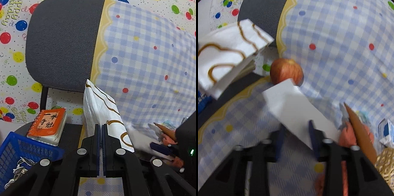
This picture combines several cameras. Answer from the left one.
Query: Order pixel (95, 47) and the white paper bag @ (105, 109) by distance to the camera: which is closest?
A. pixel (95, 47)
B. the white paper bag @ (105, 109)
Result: B
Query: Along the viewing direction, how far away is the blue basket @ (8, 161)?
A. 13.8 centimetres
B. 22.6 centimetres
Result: A
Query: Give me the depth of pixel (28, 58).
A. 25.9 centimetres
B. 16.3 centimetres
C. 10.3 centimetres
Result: A
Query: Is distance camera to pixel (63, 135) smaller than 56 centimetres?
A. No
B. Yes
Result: B
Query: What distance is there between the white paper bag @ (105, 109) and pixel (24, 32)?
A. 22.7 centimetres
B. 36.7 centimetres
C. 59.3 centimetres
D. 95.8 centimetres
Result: B
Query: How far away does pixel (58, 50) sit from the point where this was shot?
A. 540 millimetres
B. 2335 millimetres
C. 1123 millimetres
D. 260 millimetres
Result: D
